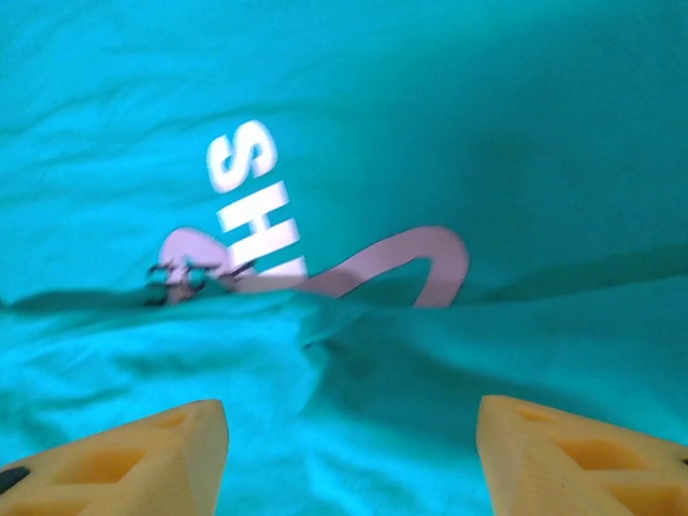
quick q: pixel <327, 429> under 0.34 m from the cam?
Yes.
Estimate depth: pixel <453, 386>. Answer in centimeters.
About 14.3 cm.
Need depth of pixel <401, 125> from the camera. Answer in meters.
About 0.161 m.
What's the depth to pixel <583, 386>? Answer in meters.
About 0.130 m.
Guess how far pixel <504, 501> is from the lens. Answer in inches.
About 3.1 in.
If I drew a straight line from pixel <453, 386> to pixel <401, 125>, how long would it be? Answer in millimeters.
About 98 mm.
